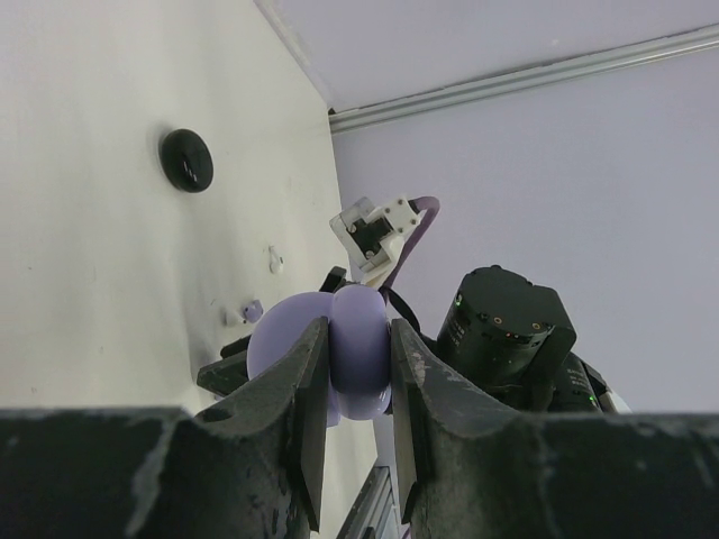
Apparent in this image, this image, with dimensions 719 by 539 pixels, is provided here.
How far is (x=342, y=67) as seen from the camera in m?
0.767

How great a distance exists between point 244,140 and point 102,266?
261mm

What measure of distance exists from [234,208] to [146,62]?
14.4cm

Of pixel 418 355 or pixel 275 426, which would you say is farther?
pixel 418 355

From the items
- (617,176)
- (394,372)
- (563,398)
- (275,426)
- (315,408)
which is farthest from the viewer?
(617,176)

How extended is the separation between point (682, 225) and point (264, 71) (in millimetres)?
776

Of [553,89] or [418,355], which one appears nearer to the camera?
[418,355]

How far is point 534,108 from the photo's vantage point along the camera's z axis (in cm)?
86.8

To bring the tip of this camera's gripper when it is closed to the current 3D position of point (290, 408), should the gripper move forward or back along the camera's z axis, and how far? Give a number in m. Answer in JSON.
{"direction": "back", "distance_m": 0.072}

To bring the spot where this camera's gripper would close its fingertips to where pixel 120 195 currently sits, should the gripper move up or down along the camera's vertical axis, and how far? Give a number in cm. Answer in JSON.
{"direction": "up", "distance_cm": 6.6}

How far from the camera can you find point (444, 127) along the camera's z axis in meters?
0.904

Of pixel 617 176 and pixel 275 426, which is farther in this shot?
pixel 617 176

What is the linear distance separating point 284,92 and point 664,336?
0.788 m

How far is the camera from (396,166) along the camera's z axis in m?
0.921

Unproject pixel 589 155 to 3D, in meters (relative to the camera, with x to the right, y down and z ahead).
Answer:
(0.431, -0.219, 0.842)

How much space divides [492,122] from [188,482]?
94.3 centimetres

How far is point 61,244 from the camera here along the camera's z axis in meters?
0.228

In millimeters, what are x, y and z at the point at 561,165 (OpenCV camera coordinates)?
(380, -202, 852)

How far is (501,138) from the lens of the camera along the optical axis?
0.878m

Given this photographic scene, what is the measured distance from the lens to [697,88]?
808mm

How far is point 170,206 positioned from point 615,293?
2.613 ft

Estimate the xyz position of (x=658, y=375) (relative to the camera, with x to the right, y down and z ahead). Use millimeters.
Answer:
(540, 198, 800)

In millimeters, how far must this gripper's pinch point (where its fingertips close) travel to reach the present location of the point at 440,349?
134

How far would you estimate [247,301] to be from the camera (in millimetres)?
422

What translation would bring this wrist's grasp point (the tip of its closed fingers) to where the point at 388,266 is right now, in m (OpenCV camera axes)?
(0.016, -0.020, 0.121)

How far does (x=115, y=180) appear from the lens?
0.897ft

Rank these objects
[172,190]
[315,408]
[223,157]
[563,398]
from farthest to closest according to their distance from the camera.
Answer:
[223,157]
[172,190]
[563,398]
[315,408]
